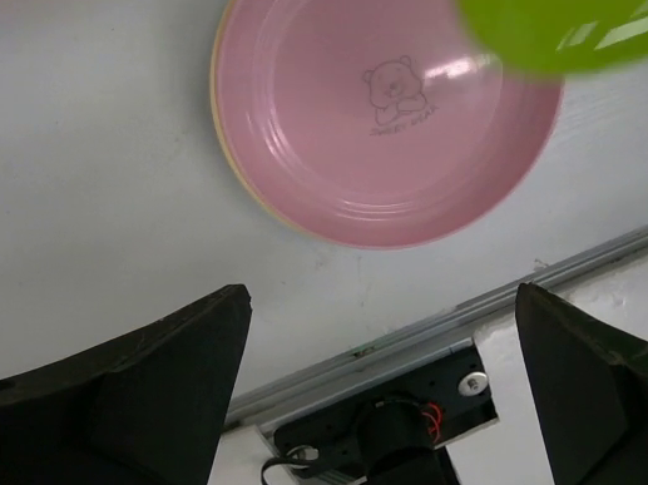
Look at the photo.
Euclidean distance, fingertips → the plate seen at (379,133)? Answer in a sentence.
The straight-line distance between the gripper tips and the plate seen at (379,133) is 7.1 in.

